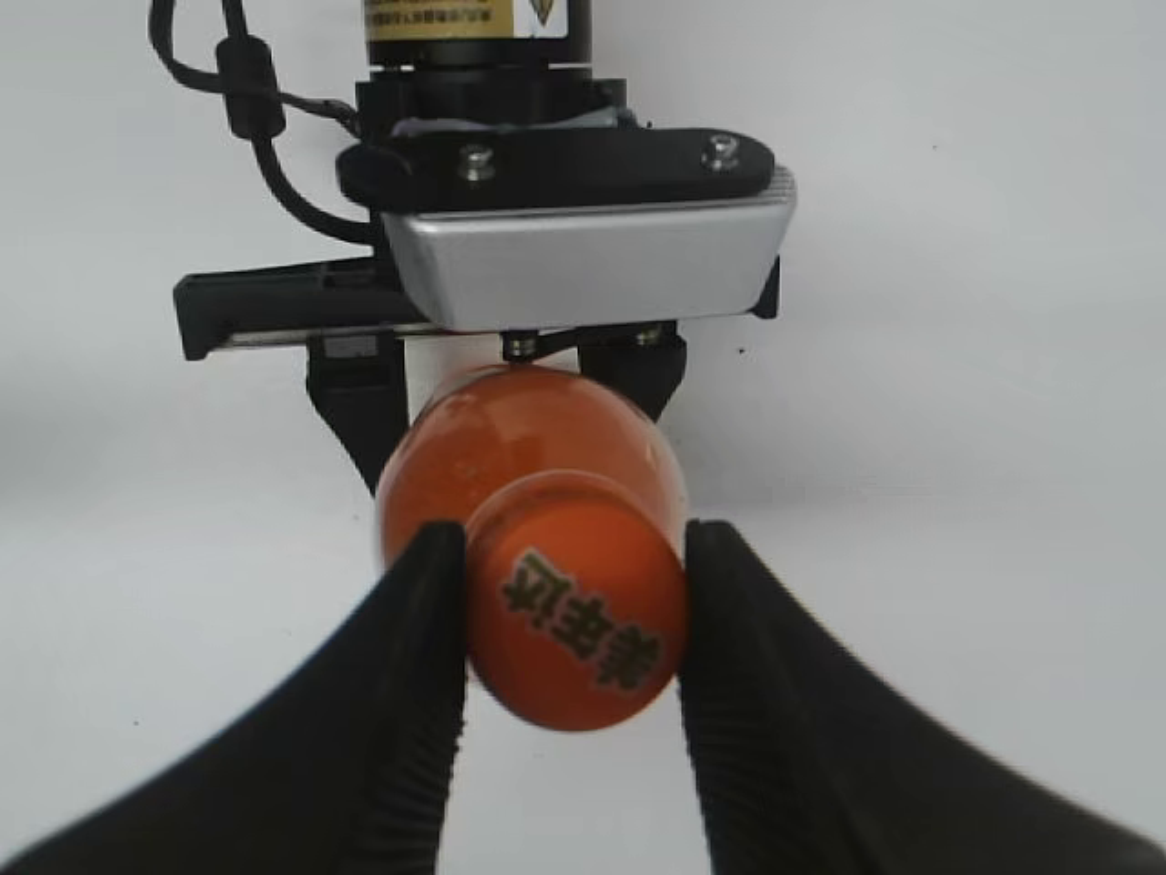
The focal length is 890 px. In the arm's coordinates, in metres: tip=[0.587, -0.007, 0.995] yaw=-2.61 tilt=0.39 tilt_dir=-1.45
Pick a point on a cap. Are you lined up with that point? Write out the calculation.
Cap: pixel (574, 626)
Going straight down, the gripper lands at: (578, 593)
Gap right in the image ~ -0.002 m
Gap up in the image ~ 0.000 m
Image right, in the arm's axes = (cos(yaw), sin(yaw)) = (cos(-2.61), sin(-2.61)) = (-0.862, -0.507)
Image up, in the arm's axes = (-sin(yaw), cos(yaw)) = (0.507, -0.862)
Move = gap right * image right + gap up * image up = -0.002 * (-0.862, -0.507) + 0.000 * (0.507, -0.862) = (0.002, 0.001) m
New position = tip + move = (0.587, -0.007) + (0.002, 0.001) = (0.589, -0.006) m
Distance to move = sqrt(0.002**2 + 0.001**2) = 0.002 m
Lined up (within 0.02 m)? 0.002 < 0.02, so yes
